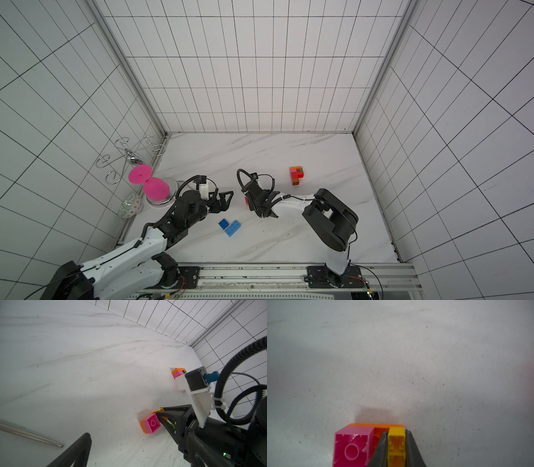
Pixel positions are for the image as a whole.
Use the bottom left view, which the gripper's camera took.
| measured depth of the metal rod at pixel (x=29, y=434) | 13.7 cm. |
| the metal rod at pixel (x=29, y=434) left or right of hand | Left. |
